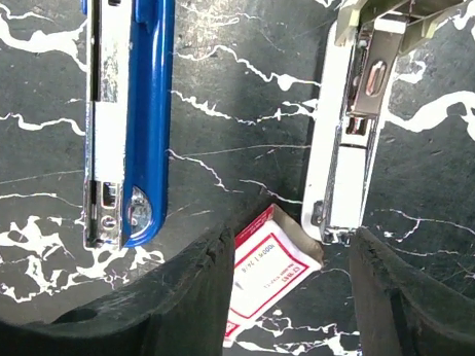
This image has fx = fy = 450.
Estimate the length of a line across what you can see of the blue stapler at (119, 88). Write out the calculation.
Real size ≈ 3.4 cm
Opposite edges: (86, 88), (169, 88)
Size in the image = 169 - 86 = 83 px
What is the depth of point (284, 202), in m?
0.221
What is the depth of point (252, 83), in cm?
20.1
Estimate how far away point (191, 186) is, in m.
0.216
